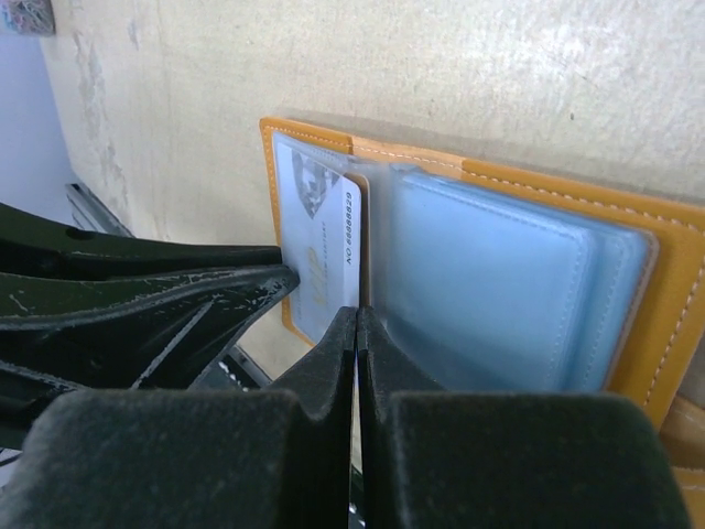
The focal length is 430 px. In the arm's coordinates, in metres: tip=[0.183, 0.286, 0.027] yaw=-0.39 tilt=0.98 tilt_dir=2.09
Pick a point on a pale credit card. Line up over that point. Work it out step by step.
Pale credit card: pixel (320, 201)
Spot straight below the gripper: (392, 302)
Offset right in the image ≈ -0.020 m
Offset up in the image ≈ 0.036 m
Image right, in the arm's axes = (cos(yaw), sin(yaw)) = (cos(-0.39), sin(-0.39)) = (0.925, -0.380)
Image up, in the arm's axes = (-sin(yaw), cos(yaw)) = (0.380, 0.925)
Move = offset right × image right + offset up × image up = -0.020 × (0.925, -0.380) + 0.036 × (0.380, 0.925) = (-0.005, 0.041) m
New position = tip + move = (0.183, 0.286) + (-0.005, 0.041) = (0.178, 0.327) m
Length of the move = √((-0.005)² + 0.041²) = 0.041 m
Lined up before the move (within 0.02 m)? 0.041 ≥ 0.02, so no
